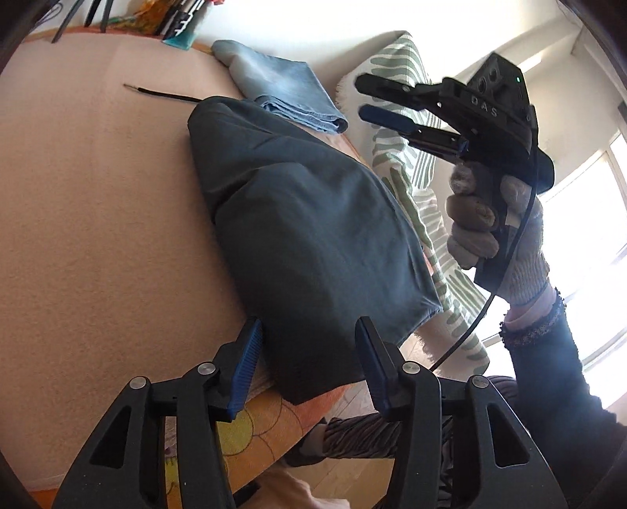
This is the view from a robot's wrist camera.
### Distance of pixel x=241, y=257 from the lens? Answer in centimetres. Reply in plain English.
From where the picture was taken, pixel x=241, y=257 is about 13 cm away.

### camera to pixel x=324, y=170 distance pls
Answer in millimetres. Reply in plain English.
The estimated depth of pixel x=324, y=170 from the camera is 194 mm.

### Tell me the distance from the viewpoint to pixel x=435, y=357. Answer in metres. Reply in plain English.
The distance from the camera to pixel x=435, y=357 is 0.55 m.

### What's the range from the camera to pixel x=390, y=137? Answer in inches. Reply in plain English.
Pixel x=390, y=137 lies at roughly 23 in from the camera.

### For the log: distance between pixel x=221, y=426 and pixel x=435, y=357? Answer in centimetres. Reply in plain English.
The Euclidean distance from pixel x=221, y=426 to pixel x=435, y=357 measures 63 cm.

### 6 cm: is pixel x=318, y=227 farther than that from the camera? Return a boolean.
True

